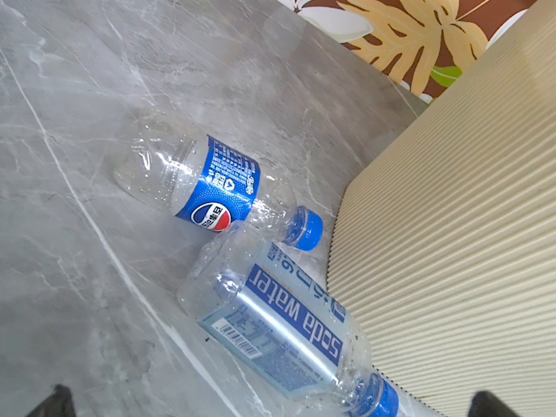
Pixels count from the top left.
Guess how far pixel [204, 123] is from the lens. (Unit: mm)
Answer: Close to 349 mm.
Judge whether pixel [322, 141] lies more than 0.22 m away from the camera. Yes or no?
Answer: yes
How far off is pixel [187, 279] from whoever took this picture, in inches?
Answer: 10.2 in, roughly.
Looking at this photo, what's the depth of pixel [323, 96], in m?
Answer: Close to 0.481 m.
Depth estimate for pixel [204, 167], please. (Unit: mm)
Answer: Looks like 252 mm.
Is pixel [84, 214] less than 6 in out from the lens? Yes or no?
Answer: no
